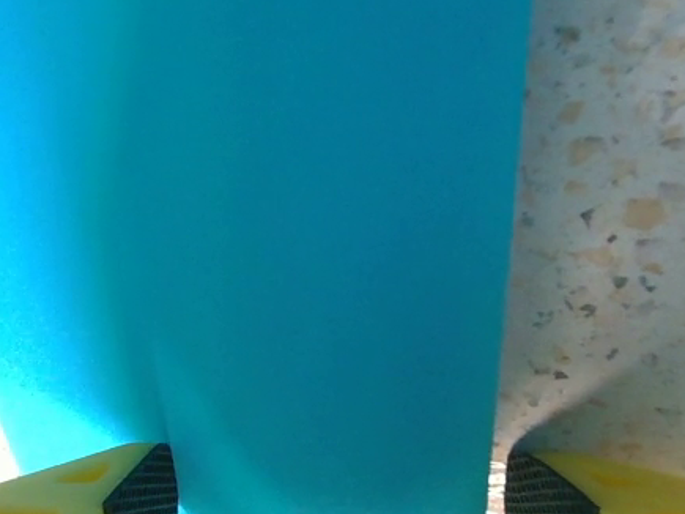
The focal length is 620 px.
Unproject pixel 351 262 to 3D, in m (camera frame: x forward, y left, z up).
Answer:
(0.075, -0.001, -0.001)

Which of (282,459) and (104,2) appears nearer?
(104,2)

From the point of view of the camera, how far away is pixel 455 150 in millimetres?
67

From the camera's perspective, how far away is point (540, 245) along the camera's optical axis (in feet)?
0.242

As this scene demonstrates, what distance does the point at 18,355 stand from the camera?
0.098m

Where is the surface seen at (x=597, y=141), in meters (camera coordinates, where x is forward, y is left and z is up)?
(0.067, -0.028, 0.013)

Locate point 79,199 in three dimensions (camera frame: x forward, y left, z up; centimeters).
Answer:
(8.1, 3.5, 0.8)

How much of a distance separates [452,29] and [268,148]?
24mm

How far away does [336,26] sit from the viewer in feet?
0.209

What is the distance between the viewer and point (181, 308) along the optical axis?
84mm

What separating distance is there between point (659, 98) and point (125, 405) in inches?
3.30

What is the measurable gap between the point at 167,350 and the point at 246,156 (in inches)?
1.28

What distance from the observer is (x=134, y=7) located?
6.8cm

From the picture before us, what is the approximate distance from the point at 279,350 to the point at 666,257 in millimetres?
49

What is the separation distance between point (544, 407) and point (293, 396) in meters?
0.034

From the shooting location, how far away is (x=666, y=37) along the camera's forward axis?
2.39 inches

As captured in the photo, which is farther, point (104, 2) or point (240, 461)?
point (240, 461)

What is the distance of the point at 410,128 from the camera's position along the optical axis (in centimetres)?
6.7

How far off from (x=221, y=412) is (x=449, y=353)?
0.035 metres

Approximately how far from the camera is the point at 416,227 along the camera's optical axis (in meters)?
0.072
